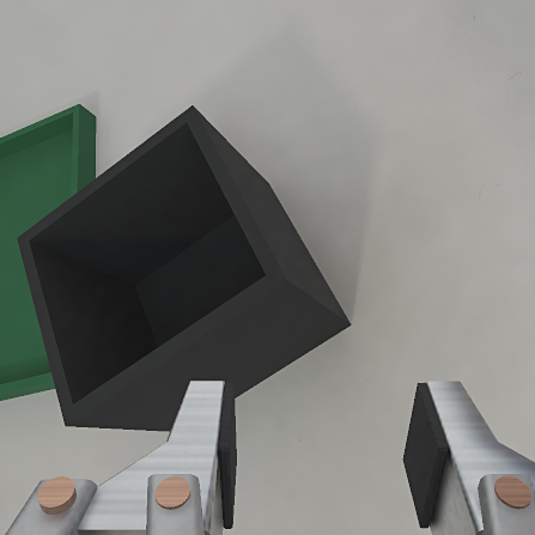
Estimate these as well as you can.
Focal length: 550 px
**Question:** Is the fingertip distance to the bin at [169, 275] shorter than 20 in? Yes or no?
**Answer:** Yes

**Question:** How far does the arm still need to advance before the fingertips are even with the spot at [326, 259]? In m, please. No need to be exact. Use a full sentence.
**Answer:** Looking down the gripper's axis, the fingertips are behind the spot at [326, 259] by 0.17 m.

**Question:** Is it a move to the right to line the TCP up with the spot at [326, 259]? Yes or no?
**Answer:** Yes

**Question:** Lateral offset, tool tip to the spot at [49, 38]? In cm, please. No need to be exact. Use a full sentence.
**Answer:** Relative to the jaws, the side-to-side position of the spot at [49, 38] is 19 cm left.

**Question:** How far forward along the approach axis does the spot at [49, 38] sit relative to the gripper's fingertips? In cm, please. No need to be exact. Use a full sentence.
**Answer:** Ignoring sideways offset, the spot at [49, 38] is ahead of the fingertips along the approach axis by 40 cm.

